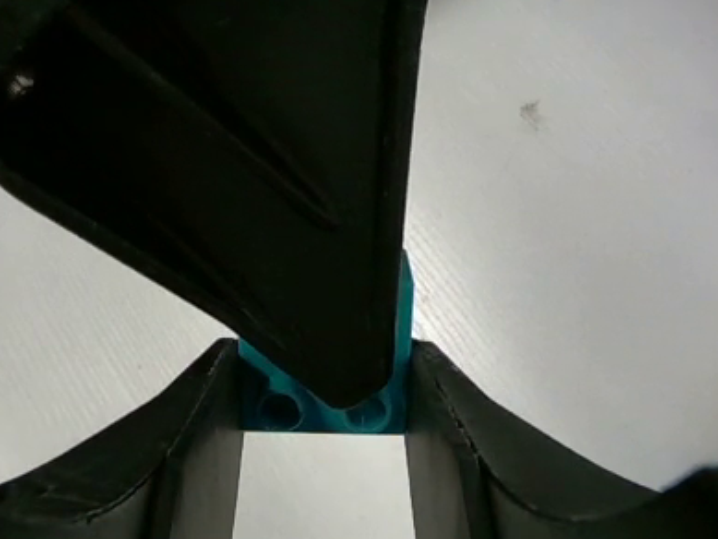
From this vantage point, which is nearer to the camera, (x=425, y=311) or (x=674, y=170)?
(x=425, y=311)

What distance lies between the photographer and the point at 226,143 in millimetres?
98

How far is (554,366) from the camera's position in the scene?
376 mm

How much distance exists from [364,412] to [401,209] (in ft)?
0.144

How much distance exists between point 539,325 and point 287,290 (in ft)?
0.954

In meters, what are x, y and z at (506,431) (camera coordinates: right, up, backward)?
(0.019, -0.021, -0.095)

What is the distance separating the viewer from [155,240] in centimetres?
10.4

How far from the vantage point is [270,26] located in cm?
9.3

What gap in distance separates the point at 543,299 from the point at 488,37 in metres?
0.172

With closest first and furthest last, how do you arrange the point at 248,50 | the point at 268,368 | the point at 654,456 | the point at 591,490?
the point at 591,490, the point at 248,50, the point at 268,368, the point at 654,456

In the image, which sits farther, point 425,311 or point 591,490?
point 425,311

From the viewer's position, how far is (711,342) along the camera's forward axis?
38.7 centimetres

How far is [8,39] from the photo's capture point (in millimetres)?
80

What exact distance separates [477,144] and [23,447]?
0.290 metres

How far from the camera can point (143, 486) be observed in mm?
74

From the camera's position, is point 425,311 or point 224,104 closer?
point 224,104

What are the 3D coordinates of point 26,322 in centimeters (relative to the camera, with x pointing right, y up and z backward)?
(-17.2, -2.7, -36.7)

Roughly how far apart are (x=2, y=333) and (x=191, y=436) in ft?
1.031

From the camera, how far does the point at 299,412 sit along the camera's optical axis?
13.5 centimetres

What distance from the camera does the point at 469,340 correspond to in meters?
0.378

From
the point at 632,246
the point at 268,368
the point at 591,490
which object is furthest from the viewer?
the point at 632,246

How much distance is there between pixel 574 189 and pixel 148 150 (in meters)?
0.352

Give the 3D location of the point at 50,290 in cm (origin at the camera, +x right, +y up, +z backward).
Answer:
(-16.2, -1.1, -37.3)
